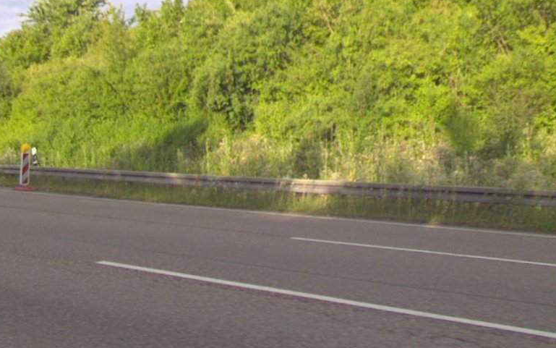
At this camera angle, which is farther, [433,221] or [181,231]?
[433,221]

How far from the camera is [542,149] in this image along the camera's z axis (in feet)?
61.6

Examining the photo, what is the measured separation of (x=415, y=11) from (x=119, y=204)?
1288 centimetres

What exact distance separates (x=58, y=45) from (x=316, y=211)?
130ft

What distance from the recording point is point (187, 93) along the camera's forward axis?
28654 mm

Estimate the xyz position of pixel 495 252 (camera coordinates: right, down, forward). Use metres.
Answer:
(2.98, 1.04, 10.08)

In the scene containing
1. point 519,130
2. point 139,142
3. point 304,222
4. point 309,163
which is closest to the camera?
point 304,222

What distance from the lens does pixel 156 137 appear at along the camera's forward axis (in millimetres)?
27742

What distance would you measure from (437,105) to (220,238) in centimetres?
1282

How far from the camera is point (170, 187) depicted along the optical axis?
2157 cm

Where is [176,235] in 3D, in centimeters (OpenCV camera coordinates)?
(-162, 94, 1154)

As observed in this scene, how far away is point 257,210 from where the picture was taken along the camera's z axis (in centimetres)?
1714

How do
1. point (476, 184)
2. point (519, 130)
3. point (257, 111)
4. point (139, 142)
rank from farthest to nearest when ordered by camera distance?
1. point (139, 142)
2. point (257, 111)
3. point (519, 130)
4. point (476, 184)

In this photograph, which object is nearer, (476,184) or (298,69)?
(476,184)

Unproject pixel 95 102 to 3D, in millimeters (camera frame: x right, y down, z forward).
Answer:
(-8039, -3058, 31444)

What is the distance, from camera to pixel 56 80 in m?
33.9

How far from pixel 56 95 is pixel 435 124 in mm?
20212

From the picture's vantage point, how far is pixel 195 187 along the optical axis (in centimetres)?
1897

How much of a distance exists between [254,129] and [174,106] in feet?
10.8

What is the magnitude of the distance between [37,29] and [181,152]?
33161 millimetres

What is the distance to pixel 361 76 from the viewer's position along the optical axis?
22911 millimetres

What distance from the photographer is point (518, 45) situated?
22813mm

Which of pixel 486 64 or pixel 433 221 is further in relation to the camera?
pixel 486 64
